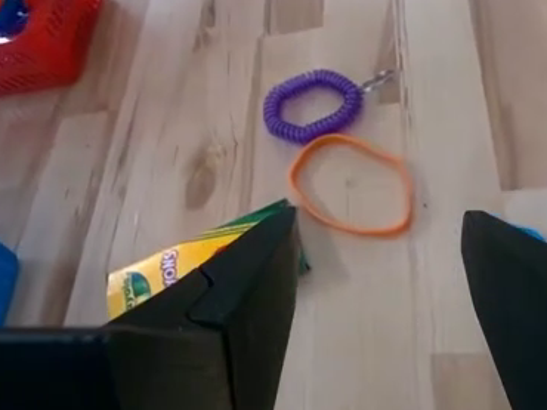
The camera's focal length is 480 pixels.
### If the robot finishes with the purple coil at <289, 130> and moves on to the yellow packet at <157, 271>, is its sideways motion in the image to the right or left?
Left

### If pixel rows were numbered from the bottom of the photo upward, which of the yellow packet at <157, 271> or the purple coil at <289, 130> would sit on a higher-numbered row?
The purple coil

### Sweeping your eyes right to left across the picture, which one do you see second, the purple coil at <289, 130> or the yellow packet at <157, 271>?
The yellow packet

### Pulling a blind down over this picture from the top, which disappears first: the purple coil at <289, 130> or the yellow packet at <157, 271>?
The purple coil

